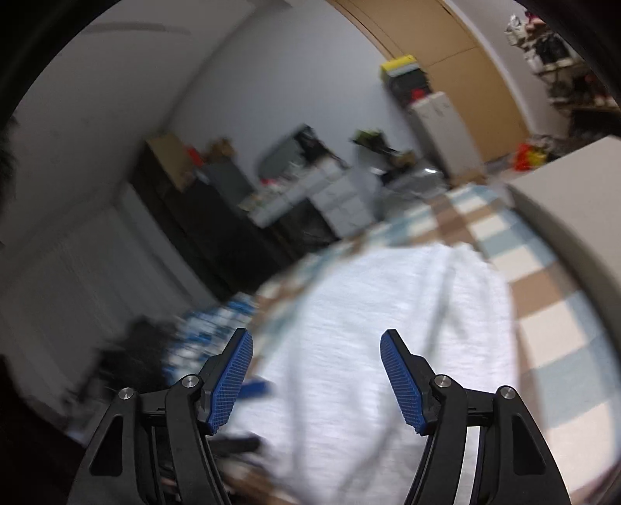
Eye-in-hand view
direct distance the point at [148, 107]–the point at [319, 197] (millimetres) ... 2052
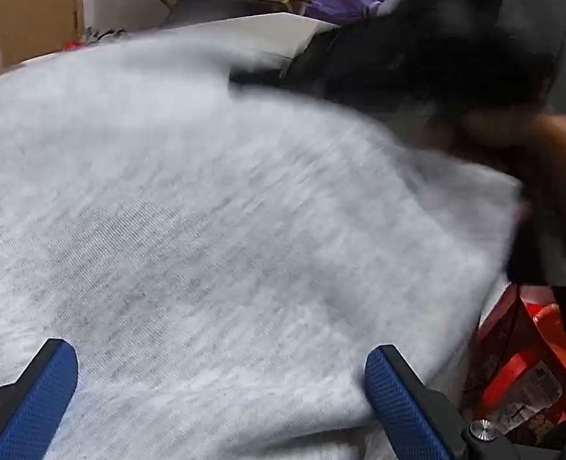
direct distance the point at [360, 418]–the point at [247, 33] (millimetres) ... 512
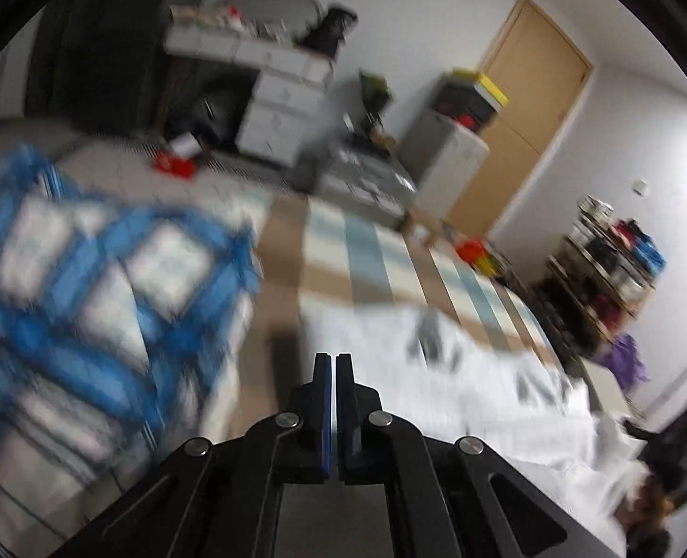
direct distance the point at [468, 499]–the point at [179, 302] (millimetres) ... 159
